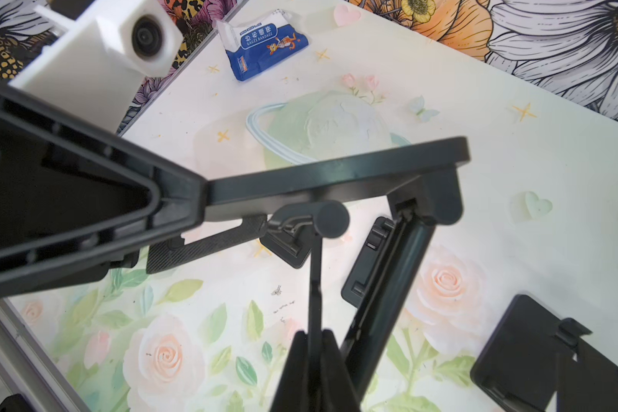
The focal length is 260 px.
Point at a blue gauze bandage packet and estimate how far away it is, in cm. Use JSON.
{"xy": [266, 45], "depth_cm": 43.6}
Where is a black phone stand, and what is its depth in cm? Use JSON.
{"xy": [333, 177], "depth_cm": 8.6}
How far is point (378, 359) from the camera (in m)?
0.093
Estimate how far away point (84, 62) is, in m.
0.121
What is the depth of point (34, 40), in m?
0.335
